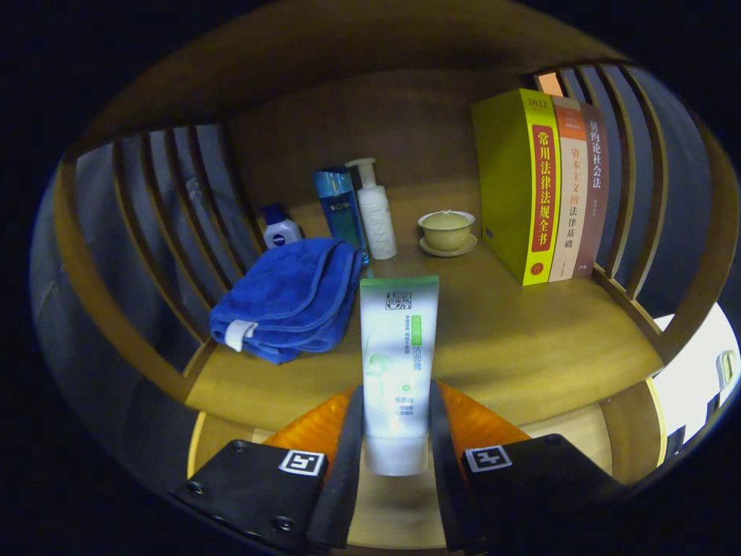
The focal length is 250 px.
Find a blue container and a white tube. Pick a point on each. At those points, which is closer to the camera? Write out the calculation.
Blue container: pixel (332, 178), depth ~ 31.0 cm
White tube: pixel (397, 298), depth ~ 13.0 cm
Depths: 13.0 < 31.0
Answer: white tube
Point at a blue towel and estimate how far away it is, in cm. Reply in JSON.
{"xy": [291, 296], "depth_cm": 25.5}
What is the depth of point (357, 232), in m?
0.374
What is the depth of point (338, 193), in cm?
32.6
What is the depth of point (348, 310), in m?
0.286
